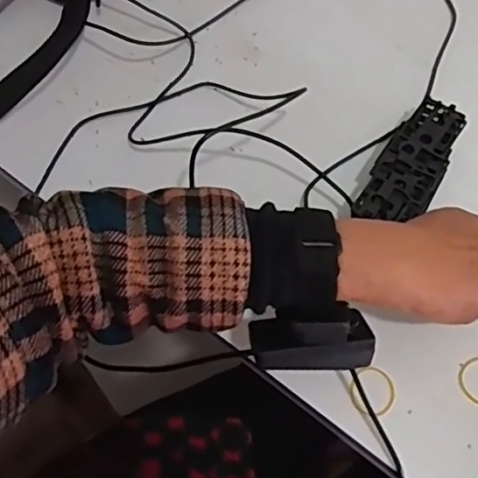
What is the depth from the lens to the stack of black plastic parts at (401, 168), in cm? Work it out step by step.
Edge pixels: (443, 103), (381, 220)
Real span across the view: about 10.3 cm
Span in the image = sqrt((443 - 381)^2 + (220 - 103)^2) = 132 px
Focal length: about 570 px
Depth = focal length * real span / span in the image = 570 * 10.3 / 132 = 44.5 cm
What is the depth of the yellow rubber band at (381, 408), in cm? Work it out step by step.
Edge pixels: (366, 367), (366, 417)
Real span across the view: about 3.4 cm
Span in the image = 417 - 367 = 50 px
Depth = focal length * real span / span in the image = 570 * 3.4 / 50 = 38.8 cm
